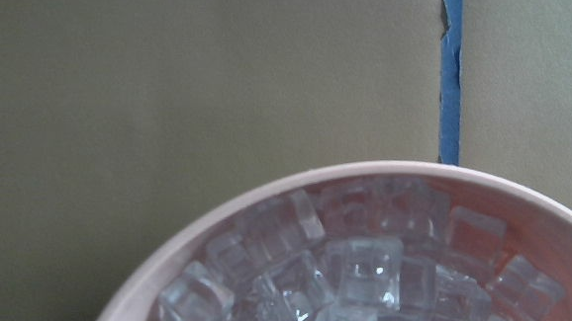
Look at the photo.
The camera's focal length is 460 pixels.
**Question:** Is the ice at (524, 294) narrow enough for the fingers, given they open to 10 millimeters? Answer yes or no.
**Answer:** No.

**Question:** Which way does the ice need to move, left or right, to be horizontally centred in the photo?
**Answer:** Left.

